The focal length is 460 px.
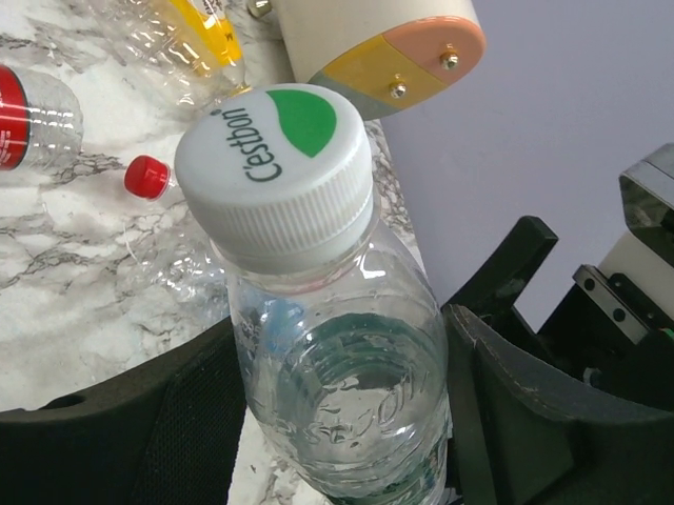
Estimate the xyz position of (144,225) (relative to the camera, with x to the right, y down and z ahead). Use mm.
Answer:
(-160, -22, 394)

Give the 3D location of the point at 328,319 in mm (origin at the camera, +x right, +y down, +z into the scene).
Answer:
(-2, 16, 110)

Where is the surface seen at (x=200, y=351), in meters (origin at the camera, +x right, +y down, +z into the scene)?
(-0.031, 0.023, 0.105)

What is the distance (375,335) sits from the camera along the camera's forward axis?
4.53 inches

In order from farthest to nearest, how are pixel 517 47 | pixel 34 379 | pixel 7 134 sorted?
pixel 517 47 → pixel 34 379 → pixel 7 134

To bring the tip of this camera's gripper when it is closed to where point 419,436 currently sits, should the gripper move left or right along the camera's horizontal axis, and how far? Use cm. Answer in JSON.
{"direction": "right", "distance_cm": 2.1}

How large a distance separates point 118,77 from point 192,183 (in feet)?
1.292

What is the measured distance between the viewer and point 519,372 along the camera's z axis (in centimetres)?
8.6

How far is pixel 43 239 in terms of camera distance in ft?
1.074

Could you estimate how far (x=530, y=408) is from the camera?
67 mm

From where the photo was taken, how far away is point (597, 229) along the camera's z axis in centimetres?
73.0

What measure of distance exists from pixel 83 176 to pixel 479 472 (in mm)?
363

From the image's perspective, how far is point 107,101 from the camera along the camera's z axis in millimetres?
398

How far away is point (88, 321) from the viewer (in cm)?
33.6

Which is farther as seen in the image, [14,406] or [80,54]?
[80,54]

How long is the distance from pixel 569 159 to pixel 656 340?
0.659m

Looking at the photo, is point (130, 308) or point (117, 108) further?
point (117, 108)

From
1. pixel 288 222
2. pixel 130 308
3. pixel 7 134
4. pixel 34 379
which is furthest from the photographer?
pixel 130 308

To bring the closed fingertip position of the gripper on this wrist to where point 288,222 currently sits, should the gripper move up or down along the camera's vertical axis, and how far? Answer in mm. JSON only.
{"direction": "up", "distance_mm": 26}

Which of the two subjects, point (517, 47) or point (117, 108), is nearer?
point (117, 108)

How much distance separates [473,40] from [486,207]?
13.91 inches

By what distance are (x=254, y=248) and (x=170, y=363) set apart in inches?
1.30

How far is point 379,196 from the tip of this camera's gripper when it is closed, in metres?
0.642

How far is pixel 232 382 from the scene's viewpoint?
0.404 feet

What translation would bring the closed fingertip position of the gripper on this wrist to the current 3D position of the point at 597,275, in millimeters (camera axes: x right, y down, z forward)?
(118, -10, 56)

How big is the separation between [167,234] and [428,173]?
577 mm

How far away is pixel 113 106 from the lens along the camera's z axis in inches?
15.77
